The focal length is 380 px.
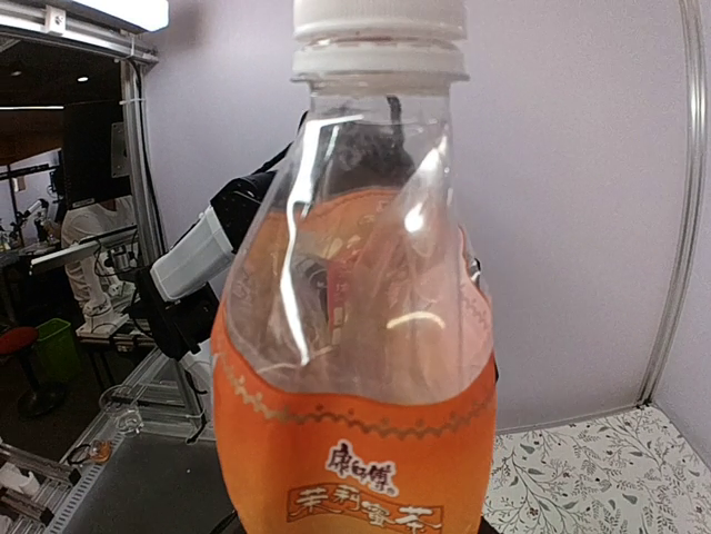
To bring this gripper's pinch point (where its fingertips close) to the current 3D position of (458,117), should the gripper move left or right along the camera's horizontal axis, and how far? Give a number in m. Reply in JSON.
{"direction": "right", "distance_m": 0.154}

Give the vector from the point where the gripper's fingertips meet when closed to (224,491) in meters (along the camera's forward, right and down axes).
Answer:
(0.457, -0.231, 0.340)

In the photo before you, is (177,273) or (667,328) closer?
(177,273)

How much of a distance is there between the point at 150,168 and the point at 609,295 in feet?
2.867

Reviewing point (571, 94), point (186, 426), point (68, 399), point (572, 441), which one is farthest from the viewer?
point (68, 399)

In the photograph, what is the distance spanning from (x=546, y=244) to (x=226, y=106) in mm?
576

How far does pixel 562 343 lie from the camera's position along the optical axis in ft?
2.145

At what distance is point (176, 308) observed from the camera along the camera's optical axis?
0.446 m

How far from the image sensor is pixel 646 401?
0.678 m

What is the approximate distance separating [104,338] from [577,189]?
134.2cm

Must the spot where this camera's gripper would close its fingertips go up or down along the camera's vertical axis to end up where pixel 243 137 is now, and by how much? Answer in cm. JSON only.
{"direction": "up", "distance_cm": 25.3}

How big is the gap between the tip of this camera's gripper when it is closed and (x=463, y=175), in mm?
537

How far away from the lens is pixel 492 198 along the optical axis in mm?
576

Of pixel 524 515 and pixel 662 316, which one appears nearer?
pixel 524 515

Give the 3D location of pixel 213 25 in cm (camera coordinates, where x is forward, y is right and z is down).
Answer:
(49.5, -23.0, -38.5)

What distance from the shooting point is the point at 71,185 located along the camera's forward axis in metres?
0.582

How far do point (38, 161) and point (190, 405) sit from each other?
3.301 meters

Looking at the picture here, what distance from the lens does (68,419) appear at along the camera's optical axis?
1.687 meters

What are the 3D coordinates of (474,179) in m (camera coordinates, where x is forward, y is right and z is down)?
(0.568, 0.186, -0.134)

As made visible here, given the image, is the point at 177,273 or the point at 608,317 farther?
the point at 608,317

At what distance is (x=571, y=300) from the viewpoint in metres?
0.626

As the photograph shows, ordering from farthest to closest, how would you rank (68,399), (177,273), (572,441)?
(68,399)
(572,441)
(177,273)

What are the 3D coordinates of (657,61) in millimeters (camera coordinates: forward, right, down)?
(472, 552, -373)

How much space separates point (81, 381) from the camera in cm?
207.0

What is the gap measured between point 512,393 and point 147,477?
0.734 metres

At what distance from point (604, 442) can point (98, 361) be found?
1920 millimetres

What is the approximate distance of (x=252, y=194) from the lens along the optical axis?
30.2 centimetres
